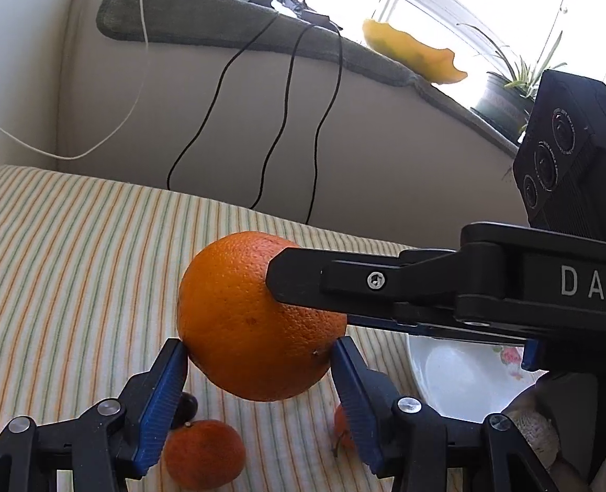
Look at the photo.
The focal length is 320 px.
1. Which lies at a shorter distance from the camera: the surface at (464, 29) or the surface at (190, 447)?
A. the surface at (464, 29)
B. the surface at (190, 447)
B
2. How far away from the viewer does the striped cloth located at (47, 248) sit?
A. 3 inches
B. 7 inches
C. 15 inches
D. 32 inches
B
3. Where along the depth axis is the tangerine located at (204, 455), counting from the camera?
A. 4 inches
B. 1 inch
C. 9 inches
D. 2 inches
A
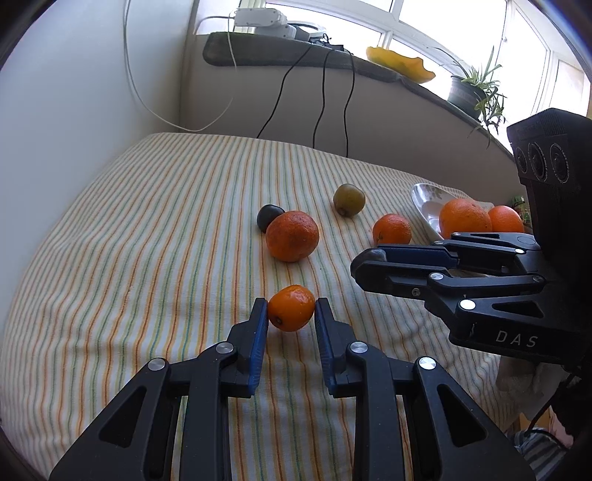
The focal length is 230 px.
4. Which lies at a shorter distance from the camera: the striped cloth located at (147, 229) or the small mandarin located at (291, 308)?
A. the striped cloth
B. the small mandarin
B
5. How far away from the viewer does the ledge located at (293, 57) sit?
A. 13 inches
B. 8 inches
A
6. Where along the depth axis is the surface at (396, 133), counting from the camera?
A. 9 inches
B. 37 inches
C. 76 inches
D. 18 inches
D
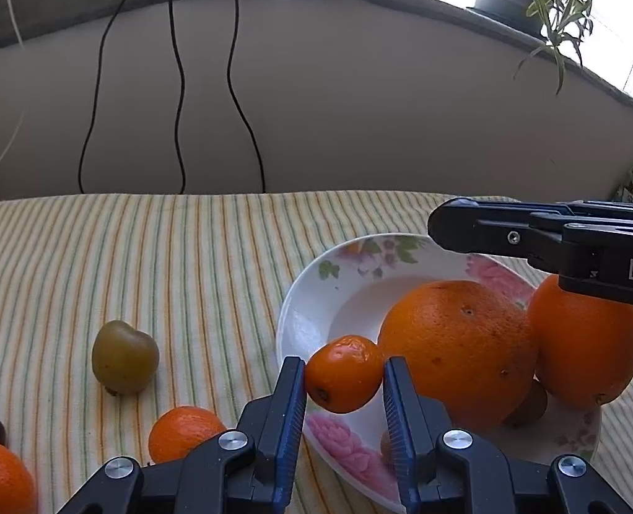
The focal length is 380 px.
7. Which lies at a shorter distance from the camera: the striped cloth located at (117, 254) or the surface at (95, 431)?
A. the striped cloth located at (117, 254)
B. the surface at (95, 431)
B
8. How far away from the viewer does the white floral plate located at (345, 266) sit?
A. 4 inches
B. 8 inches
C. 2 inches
B
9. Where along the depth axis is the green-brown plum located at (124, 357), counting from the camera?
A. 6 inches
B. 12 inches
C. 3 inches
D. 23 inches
A
